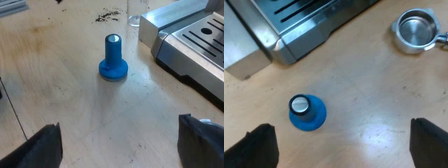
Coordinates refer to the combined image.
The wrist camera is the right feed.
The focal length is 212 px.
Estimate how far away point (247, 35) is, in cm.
27.5
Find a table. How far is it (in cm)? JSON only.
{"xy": [374, 94], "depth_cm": 30.8}
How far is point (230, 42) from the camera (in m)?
0.272
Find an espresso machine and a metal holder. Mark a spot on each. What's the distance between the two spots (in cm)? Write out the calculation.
Espresso machine: pixel (304, 25), depth ≈ 27.7 cm
Metal holder: pixel (417, 31), depth ≈ 31.6 cm
Offset in the image plane ≈ 16.0 cm
Depth offset = 31.6 - 27.7 = 3.9 cm
Straight-line distance = sqrt(offset in the image plane^2 + depth offset^2) = sqrt(16.0^2 + 3.9^2) = 16.5 cm
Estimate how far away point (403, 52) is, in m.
0.327
